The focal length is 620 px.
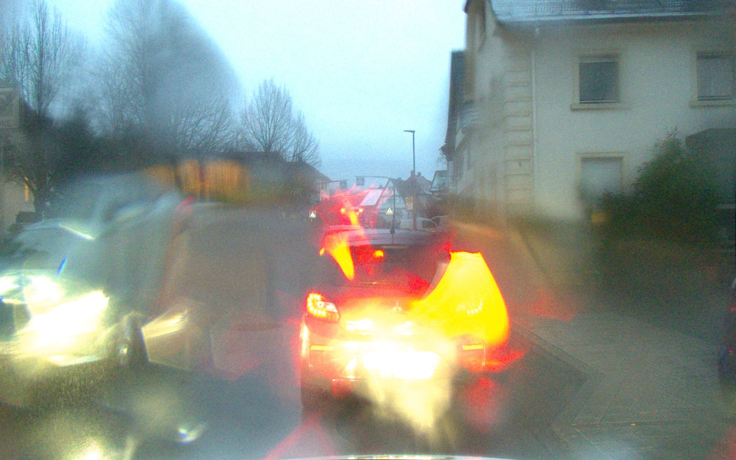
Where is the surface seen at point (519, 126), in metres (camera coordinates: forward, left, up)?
(16.64, -3.90, 2.56)

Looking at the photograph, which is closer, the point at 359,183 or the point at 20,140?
the point at 20,140

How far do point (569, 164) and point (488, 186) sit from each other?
4006 mm

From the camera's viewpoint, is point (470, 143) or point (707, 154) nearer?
point (707, 154)

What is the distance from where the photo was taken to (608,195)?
1487 centimetres

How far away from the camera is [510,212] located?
1676 cm

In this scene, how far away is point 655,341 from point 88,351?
650 cm

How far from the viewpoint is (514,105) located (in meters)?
16.7

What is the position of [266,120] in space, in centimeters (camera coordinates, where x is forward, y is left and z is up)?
(4660, 806, 756)

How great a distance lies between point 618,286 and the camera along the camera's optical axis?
47.1ft

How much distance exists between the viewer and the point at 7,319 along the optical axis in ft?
19.7

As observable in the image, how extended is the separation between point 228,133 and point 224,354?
24035mm

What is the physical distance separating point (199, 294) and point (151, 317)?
2.50 metres

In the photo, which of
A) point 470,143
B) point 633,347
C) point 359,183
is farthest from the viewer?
point 359,183

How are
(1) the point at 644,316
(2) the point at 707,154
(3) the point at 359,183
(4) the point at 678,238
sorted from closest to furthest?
(1) the point at 644,316, (4) the point at 678,238, (2) the point at 707,154, (3) the point at 359,183

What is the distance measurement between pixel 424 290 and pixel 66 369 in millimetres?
3713

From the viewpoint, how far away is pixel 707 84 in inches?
657

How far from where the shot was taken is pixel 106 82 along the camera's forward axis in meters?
24.5

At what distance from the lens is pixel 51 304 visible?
20.1 feet

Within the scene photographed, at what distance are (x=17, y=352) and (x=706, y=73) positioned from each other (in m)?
17.2

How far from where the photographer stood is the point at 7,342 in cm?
599

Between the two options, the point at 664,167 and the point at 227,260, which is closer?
the point at 664,167

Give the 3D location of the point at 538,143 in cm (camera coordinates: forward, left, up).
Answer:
(1660, -442, 212)
